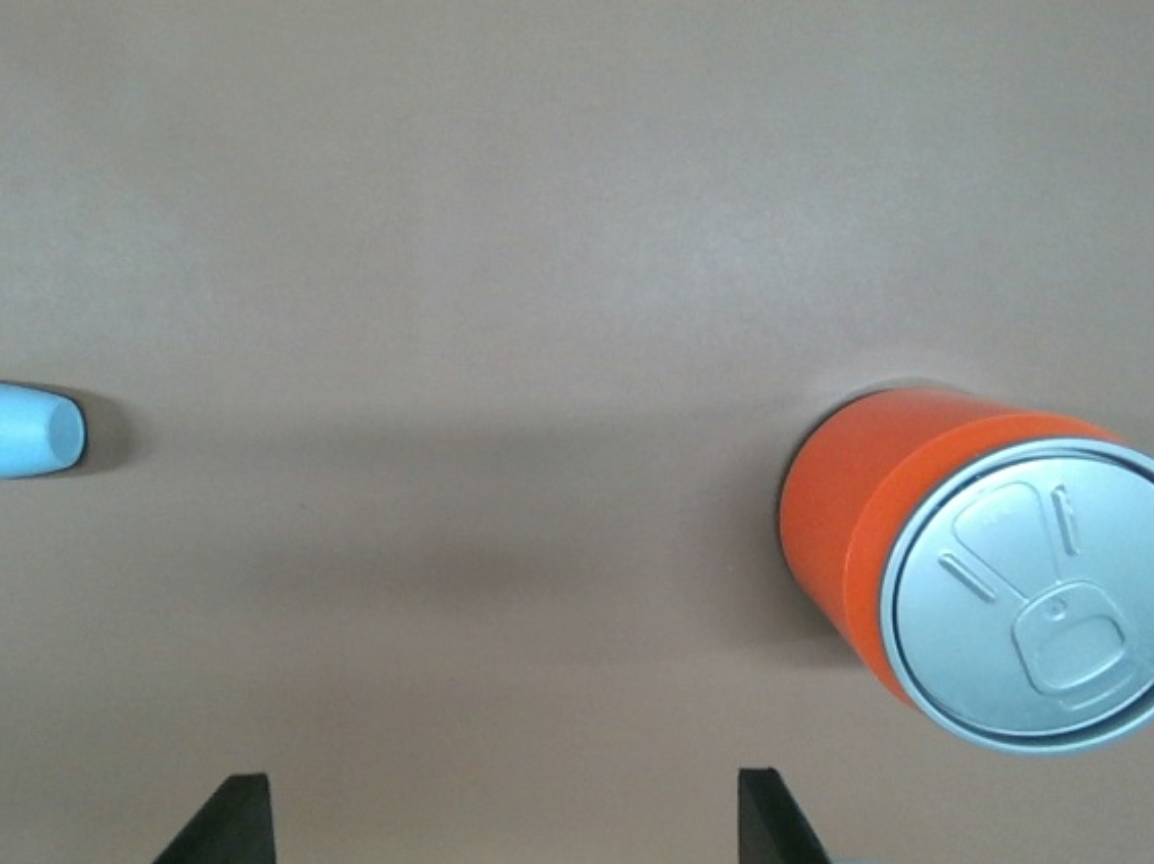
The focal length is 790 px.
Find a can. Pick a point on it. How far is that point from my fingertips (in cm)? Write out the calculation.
Where the fingertips would meet: pixel (506, 781), depth ≈ 16.4 cm
Can: pixel (999, 556), depth ≈ 38.5 cm
Ahead = object depth - fingertip depth = 38.5 - 16.4 = 22.1 cm
Right of the fingertips ≈ 22.7 cm
Down from the fingertips ≈ -2.9 cm
Straight-line distance = √(ahead² + right² + down²) = √(22.1² + 22.7² + (-2.9)²) = 31.8 cm
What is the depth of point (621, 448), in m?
0.590
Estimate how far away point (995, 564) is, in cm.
38.6
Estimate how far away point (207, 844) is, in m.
0.127
